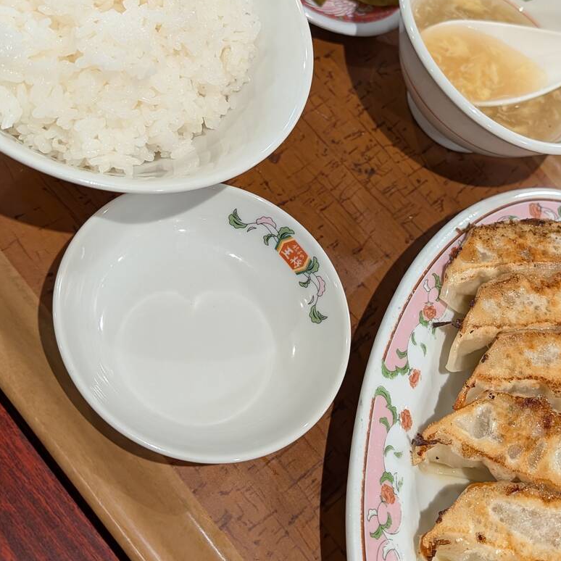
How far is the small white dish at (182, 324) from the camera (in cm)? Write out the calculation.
Endpoints: (51, 320), (350, 320)
Physical size ≈ 10.0 cm
Size in the image = 350 - 51 = 299 px
Focal length ≈ 800 px
Depth = focal length * physical size / size in the image = 800 * 10.0 / 299 = 26.8 cm
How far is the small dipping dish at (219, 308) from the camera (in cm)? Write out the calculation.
Endpoints: (53, 324), (351, 324)
Physical size ≈ 10.0 cm
Size in the image = 351 - 53 = 298 px
Depth = focal length * physical size / size in the image = 800 * 10.0 / 298 = 26.8 cm
